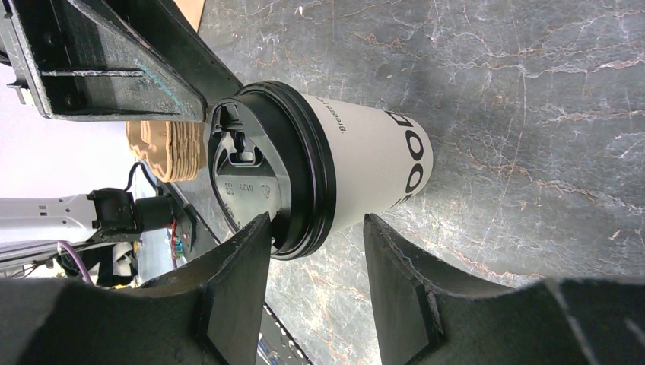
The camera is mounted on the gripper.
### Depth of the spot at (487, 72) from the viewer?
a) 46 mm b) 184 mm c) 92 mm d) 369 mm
b)

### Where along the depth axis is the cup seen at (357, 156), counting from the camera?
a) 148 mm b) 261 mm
a)

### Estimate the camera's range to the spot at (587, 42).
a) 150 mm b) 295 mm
a)

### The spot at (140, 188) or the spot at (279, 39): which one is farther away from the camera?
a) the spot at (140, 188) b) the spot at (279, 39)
a)

